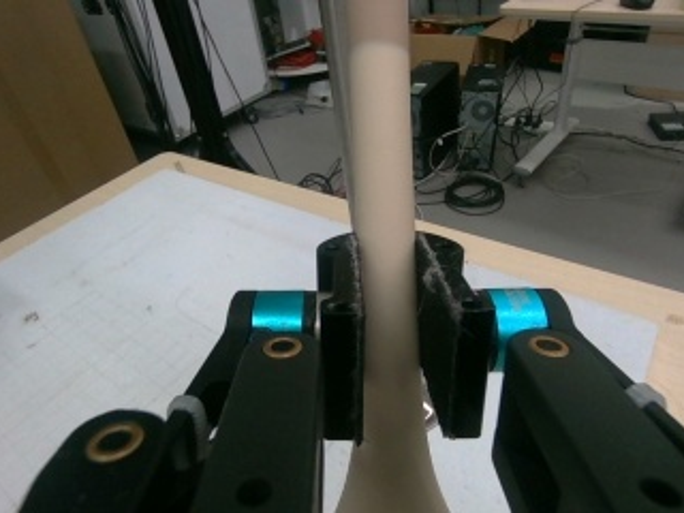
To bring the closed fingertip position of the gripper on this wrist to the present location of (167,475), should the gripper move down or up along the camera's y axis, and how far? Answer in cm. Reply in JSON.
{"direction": "down", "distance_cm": 2.0}

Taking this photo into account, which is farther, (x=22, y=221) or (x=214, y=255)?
(x=22, y=221)

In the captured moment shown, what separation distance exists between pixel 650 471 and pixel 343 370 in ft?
0.148

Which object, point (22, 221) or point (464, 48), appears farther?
point (464, 48)

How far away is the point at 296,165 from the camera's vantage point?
2.203m

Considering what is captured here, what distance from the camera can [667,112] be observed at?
2.087 meters

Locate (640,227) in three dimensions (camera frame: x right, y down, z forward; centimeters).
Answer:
(97.6, -9.5, 152.1)

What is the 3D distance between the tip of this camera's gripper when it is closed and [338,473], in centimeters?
30.9

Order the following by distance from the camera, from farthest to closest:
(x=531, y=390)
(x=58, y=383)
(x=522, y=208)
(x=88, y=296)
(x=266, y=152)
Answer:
(x=266, y=152), (x=522, y=208), (x=88, y=296), (x=58, y=383), (x=531, y=390)

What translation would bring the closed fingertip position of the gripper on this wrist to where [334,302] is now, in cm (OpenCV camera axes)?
(-0.9, 0.2, -3.1)

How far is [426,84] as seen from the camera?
1798mm

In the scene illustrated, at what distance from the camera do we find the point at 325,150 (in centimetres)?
228.3

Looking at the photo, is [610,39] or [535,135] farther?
[535,135]

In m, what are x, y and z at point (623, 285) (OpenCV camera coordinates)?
(0.299, 0.031, 0.495)

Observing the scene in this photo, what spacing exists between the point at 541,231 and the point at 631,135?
32.20 inches

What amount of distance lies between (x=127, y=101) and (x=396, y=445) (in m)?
2.573

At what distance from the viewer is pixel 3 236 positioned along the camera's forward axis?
1.857 meters

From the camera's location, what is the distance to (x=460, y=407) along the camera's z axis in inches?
3.21

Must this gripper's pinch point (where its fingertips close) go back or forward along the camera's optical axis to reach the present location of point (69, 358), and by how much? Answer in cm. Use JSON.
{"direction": "forward", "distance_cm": 39.7}

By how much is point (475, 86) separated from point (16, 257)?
1576 mm

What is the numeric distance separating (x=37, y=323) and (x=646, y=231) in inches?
65.18

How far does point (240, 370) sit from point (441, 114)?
77.30 inches

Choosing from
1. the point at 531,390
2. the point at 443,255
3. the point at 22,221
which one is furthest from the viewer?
the point at 22,221

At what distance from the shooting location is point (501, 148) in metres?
2.049

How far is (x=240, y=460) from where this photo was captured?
50mm

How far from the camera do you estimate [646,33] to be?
1.685 metres

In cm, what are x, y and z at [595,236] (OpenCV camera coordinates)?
(82.8, -6.7, 152.1)
